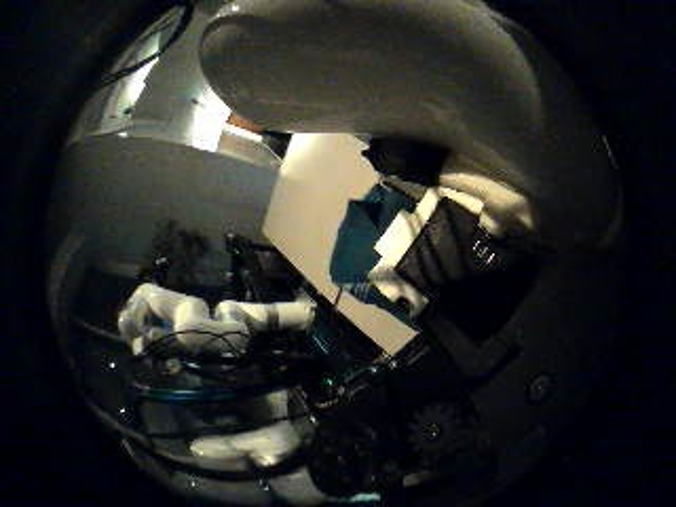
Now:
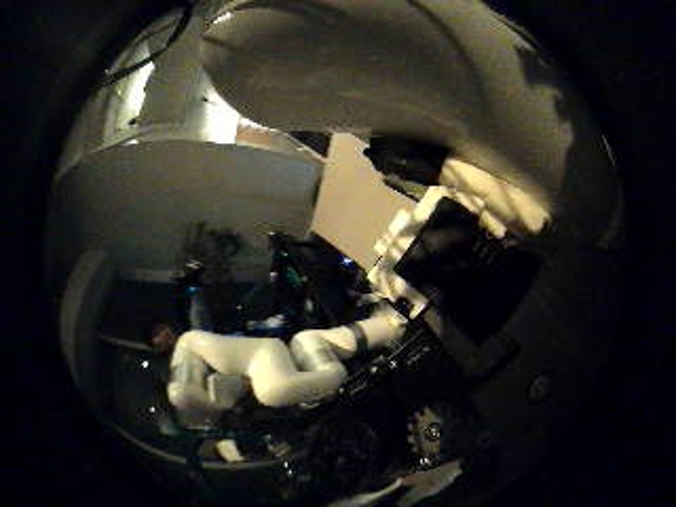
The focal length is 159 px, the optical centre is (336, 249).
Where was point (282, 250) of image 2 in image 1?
[235, 248]
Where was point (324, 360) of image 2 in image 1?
[232, 318]
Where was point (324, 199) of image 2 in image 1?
[276, 208]
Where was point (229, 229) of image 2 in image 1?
[196, 230]
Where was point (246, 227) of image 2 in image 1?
[213, 230]
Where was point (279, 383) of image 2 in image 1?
[193, 321]
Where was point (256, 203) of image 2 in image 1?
[225, 209]
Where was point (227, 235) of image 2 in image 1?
[194, 236]
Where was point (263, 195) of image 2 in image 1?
[231, 201]
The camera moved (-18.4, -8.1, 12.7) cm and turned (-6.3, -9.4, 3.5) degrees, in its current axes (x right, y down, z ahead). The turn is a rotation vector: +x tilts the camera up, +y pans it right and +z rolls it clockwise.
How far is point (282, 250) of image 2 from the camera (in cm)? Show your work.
In image 1: (235, 248)
Lens distortion: too large to triangulate
Depth ≈ 98.0 cm
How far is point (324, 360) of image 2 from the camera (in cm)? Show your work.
In image 1: (232, 318)
Lens distortion: too large to triangulate
Depth ≈ 30.7 cm
